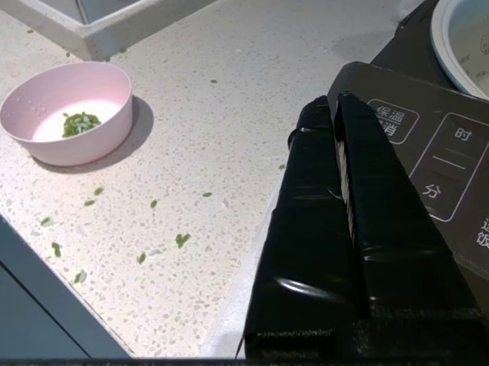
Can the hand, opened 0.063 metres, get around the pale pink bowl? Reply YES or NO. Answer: NO
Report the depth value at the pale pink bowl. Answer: approx. 0.468 metres
